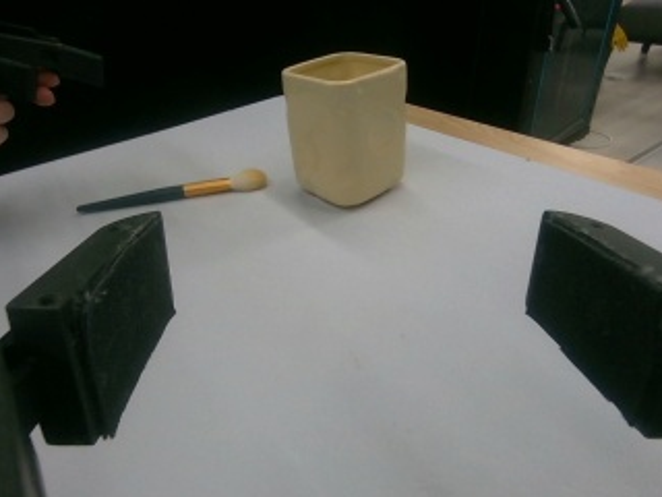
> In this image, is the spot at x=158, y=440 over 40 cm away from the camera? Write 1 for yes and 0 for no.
0
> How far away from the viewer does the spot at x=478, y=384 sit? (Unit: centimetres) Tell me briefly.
The depth of the spot at x=478, y=384 is 23.8 cm.
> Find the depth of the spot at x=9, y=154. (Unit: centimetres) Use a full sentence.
Seen from the camera, the spot at x=9, y=154 lies at a depth of 58.5 cm.
